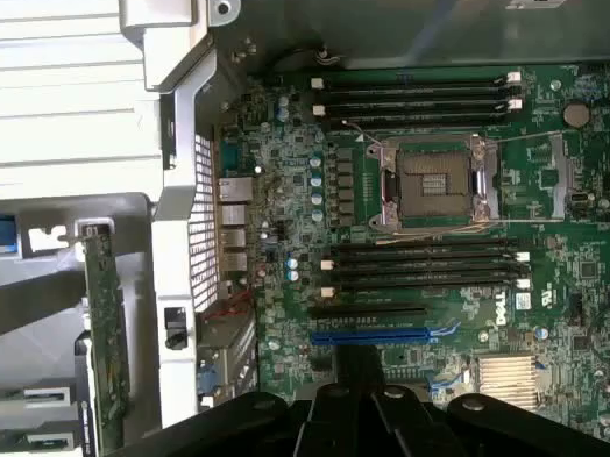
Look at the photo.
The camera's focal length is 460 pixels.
The spot at pixel (137, 69) or the tall green expansion card near (104, 333), which one's closer? The tall green expansion card near (104, 333)
How far from the camera would you say the spot at pixel (518, 262) is? Roughly is fine. About 346 millimetres
How far apart are the spot at pixel (246, 111) and the CPU socket near (437, 180) in real space, point to point? Roughly is fine. About 158 millimetres
Distance of the spot at pixel (92, 383) from the lens? Roughly is fine. About 307 millimetres
Can you tell how far the green motherboard near (554, 238) is from the camera? Roughly is fine. About 349 millimetres
Say the depth of the CPU socket near (437, 180). Roughly is fine. About 351 millimetres
Checking: how far is the ram near (19, 442) from my camera right now? Roughly is fine. About 371 millimetres
